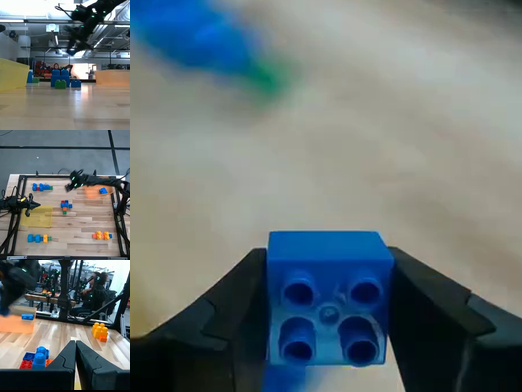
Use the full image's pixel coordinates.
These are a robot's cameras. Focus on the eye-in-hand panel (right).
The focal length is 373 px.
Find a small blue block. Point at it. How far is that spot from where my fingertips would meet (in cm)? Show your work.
Where the fingertips would meet: pixel (330, 263), depth ≈ 10.9 cm
Small blue block: pixel (329, 296), depth ≈ 9.0 cm
Forward = object depth − fingertip depth = 9.0 − 10.9 = -1.9 cm
Right of the fingertips ≈ -0.2 cm
Down from the fingertips ≈ 0.5 cm
Distance = √(forward² + right² + down²) = √((-1.9)² + (-0.2)² + 0.5²) = 2.0 cm
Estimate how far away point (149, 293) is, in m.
0.301
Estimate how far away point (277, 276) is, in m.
0.089
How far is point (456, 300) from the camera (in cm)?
7.2
